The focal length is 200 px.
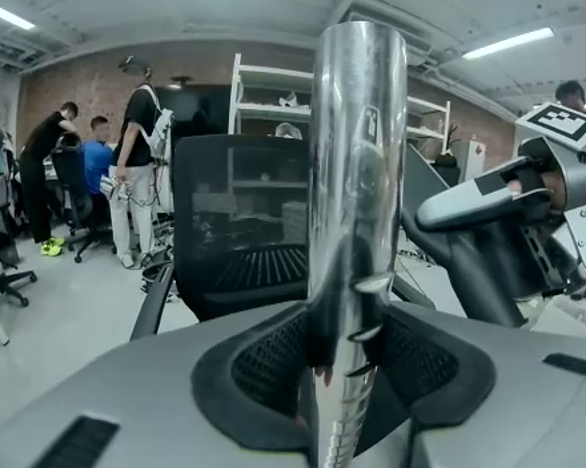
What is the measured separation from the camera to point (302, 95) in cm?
260.6

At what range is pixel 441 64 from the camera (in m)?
2.003

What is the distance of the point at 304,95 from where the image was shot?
260.9 centimetres

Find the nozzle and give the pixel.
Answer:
(357,146)

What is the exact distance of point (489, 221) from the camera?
0.349 ft

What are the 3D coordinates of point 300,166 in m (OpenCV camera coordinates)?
(0.019, -0.215, 0.627)

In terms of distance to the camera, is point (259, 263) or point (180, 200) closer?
point (180, 200)

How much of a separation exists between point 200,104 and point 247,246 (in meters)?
2.449

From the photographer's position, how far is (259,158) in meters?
0.599

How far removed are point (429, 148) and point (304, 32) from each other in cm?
305.8

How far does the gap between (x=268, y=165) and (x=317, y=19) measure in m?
3.114

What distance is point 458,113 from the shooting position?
281.2 cm

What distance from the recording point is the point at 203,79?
7.751 feet

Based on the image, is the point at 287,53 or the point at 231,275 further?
the point at 287,53

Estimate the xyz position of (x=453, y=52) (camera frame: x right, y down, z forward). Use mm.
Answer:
(2288, -2753, 1673)

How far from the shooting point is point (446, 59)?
1858mm

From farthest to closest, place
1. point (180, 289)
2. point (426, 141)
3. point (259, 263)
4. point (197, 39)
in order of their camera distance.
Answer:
point (426, 141) → point (197, 39) → point (259, 263) → point (180, 289)

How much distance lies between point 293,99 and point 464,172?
10.665 ft

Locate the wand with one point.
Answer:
[356,212]
